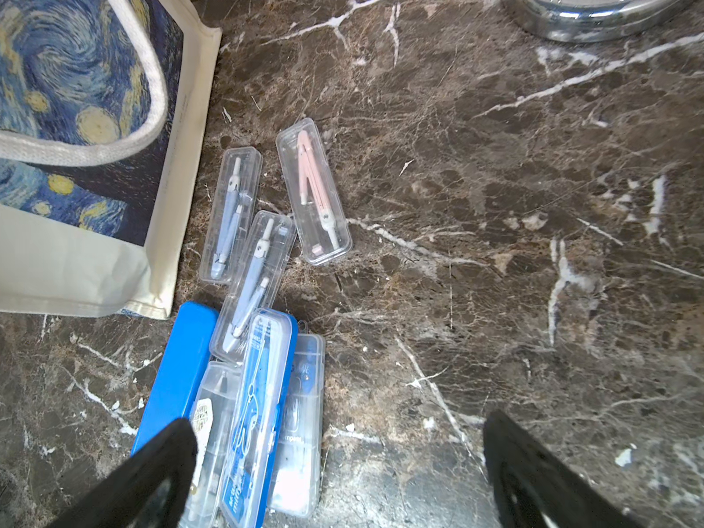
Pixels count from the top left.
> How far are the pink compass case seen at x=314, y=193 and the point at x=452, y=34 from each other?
Roughly 189 millimeters.
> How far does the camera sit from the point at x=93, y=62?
Roughly 216 millimeters.
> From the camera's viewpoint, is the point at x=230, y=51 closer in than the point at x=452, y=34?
Nope.
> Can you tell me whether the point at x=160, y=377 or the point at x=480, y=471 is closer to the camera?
The point at x=480, y=471.
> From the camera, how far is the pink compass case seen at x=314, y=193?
Roughly 277 millimeters.
